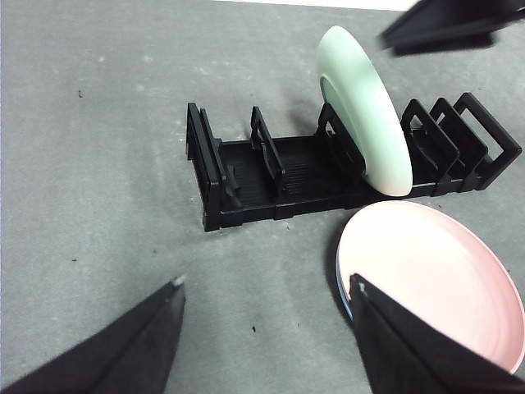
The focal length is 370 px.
- From the camera's own point of view, is the pink plate located at (431, 275) toward its left or right?
- right
- Which side should I shove the pink plate located at (431, 275) from, right or left, so it slides out of the frame across the closer side edge?
- left
